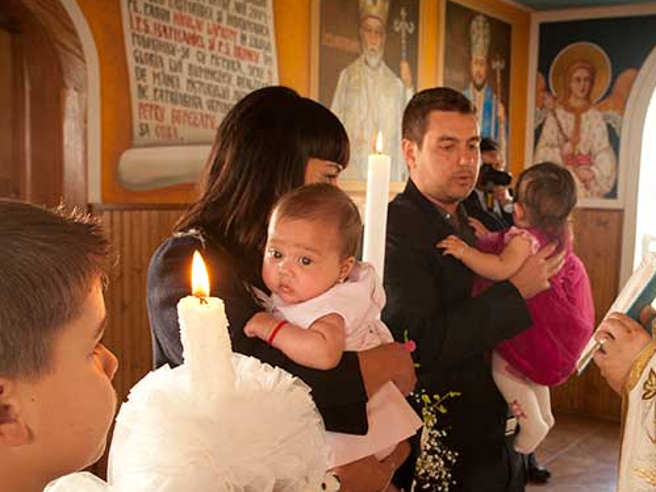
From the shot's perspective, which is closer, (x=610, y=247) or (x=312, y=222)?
(x=312, y=222)

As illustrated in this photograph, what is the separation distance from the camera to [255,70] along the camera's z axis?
4279 millimetres

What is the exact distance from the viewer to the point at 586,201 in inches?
256

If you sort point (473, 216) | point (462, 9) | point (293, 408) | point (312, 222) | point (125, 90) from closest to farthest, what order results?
point (293, 408)
point (312, 222)
point (473, 216)
point (125, 90)
point (462, 9)

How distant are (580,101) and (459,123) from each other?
4.81 m

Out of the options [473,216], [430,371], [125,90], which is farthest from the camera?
[125,90]

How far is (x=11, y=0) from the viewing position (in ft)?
10.9

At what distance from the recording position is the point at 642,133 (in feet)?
20.3

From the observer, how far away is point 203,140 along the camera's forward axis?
13.1 ft

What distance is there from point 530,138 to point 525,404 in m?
4.82

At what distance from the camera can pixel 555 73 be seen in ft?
21.8

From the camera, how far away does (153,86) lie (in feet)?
12.4

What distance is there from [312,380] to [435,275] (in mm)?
826

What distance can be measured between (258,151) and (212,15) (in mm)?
2683

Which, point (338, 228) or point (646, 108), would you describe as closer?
point (338, 228)

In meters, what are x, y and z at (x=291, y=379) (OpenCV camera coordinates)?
(-0.05, 0.18, 1.09)

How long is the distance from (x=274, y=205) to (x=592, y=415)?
5.61m

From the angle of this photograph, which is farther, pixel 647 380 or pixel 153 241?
pixel 153 241

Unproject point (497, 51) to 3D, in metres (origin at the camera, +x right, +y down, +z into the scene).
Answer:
(1.34, -1.53, 6.42)

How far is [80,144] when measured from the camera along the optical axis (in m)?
3.51

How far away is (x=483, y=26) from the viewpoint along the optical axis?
244 inches

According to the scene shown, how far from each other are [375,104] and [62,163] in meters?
2.20

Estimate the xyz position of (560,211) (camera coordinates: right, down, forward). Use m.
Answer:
(0.79, -0.12, 2.71)
